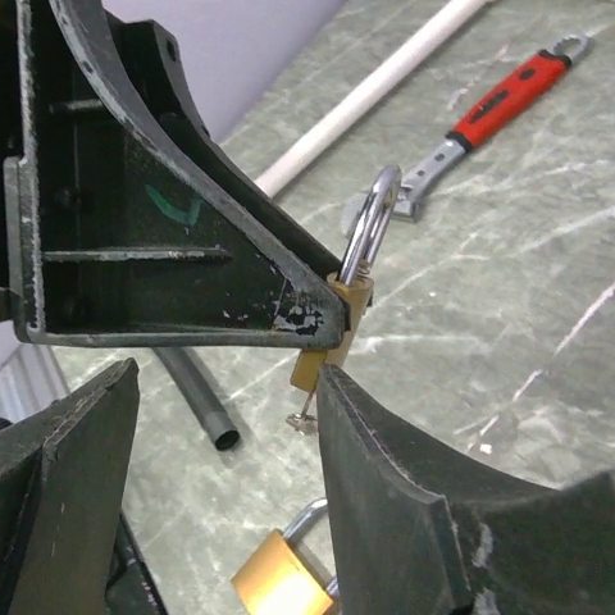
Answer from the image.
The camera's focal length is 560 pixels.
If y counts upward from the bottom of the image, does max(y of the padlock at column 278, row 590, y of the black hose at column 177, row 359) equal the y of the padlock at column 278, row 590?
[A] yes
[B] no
[B] no
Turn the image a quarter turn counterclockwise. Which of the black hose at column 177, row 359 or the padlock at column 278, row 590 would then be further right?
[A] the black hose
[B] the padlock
[B] the padlock
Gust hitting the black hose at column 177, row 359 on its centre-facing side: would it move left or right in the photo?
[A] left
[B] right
[A] left
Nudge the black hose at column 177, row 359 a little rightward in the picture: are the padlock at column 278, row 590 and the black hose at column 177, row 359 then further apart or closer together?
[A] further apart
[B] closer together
[B] closer together
